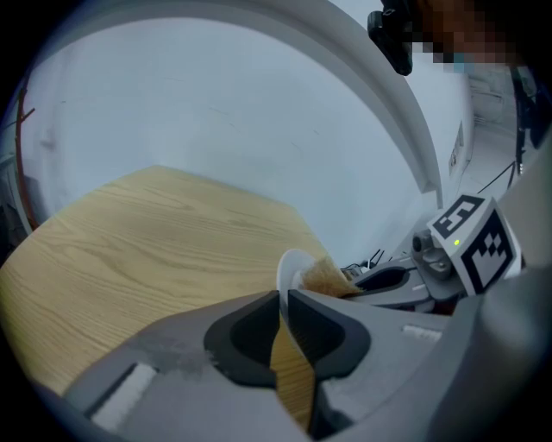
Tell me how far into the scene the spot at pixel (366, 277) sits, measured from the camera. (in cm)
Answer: 14.1 cm
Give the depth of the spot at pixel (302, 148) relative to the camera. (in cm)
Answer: 45.1 cm
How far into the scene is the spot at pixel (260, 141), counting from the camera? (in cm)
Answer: 40.4 cm
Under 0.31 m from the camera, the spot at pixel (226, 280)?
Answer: yes
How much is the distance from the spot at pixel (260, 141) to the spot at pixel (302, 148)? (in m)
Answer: 0.161 m
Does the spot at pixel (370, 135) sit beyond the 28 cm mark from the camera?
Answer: yes
